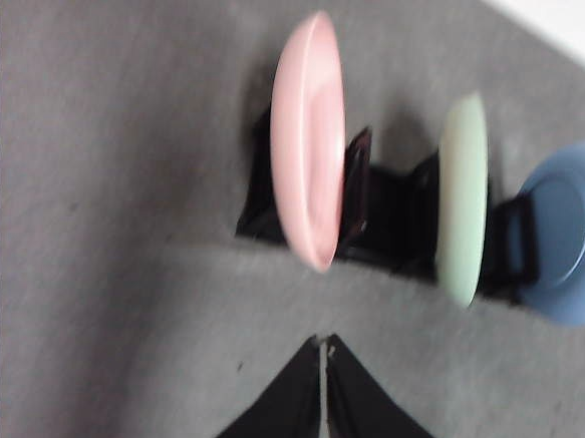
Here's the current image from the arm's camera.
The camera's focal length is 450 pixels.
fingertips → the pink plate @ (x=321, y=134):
12 in
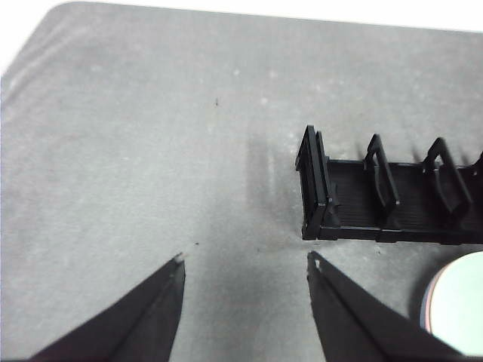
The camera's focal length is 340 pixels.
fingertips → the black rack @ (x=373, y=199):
14 in
